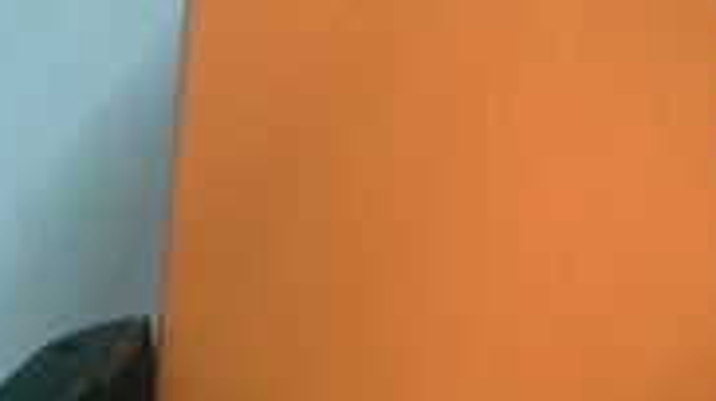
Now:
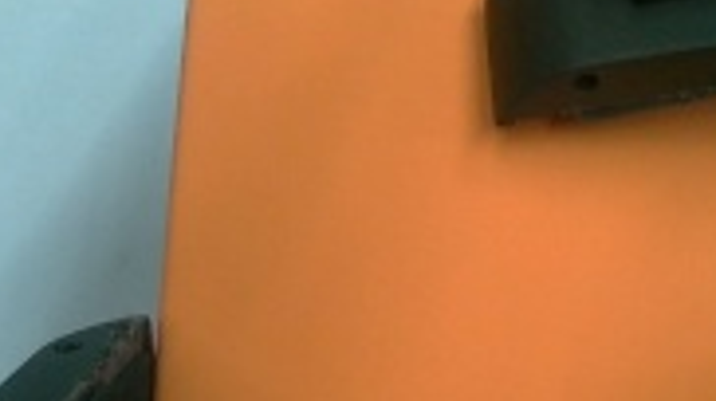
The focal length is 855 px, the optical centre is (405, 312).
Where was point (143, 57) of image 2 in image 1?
out of view
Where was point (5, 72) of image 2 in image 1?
out of view
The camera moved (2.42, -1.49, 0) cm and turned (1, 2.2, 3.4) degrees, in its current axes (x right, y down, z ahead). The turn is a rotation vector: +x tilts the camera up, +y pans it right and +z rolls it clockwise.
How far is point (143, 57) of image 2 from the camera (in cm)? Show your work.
In image 1: out of view, so can't triangulate
Estimated depth ≈ 20.3 cm
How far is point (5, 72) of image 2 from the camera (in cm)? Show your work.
In image 1: out of view, so can't triangulate
Estimated depth ≈ 19.9 cm
